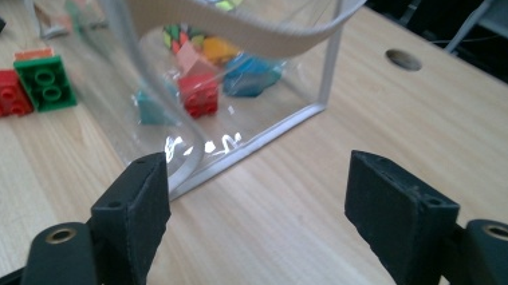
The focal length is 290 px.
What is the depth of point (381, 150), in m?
0.277
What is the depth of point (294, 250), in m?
0.205
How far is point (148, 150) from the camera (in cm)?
23.9
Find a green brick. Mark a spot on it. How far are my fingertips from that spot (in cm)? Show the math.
Where the fingertips would meet: at (256, 172), depth ~ 11.2 cm
Green brick: at (44, 79), depth ~ 23.1 cm
Forward = object depth - fingertip depth = 23.1 - 11.2 = 11.9 cm
Right of the fingertips ~ -15.9 cm
Down from the fingertips ~ -6.5 cm
Distance = sqrt(forward**2 + right**2 + down**2) = sqrt(11.9**2 + (-15.9)**2 + (-6.5)**2) = 20.9 cm
